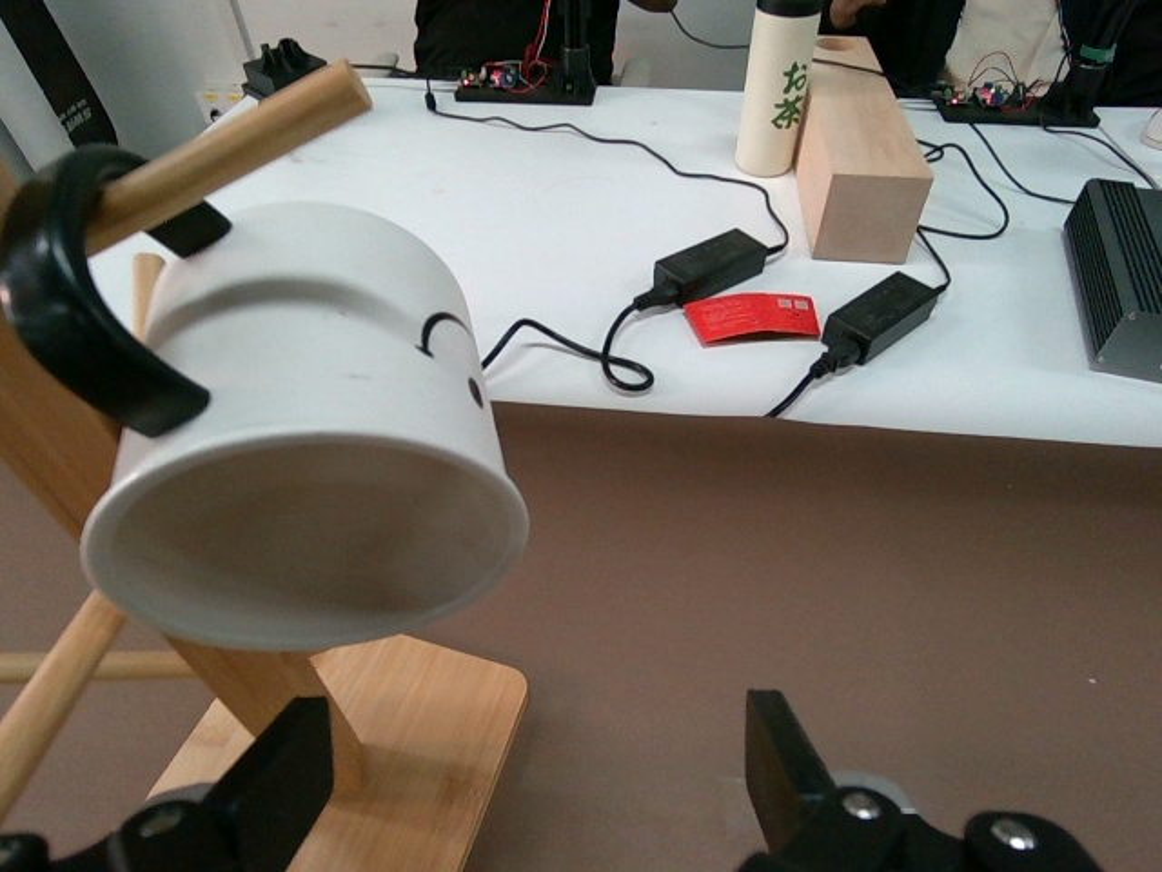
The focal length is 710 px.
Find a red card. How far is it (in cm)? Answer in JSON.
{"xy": [739, 317], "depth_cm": 63.2}
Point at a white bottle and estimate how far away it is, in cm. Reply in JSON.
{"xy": [785, 31], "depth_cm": 73.1}
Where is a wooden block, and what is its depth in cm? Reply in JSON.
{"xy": [861, 168], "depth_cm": 66.0}
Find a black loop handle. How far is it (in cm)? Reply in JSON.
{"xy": [59, 313], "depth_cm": 12.4}
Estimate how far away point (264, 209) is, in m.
0.18
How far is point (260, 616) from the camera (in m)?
0.19
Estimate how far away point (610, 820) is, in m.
0.35
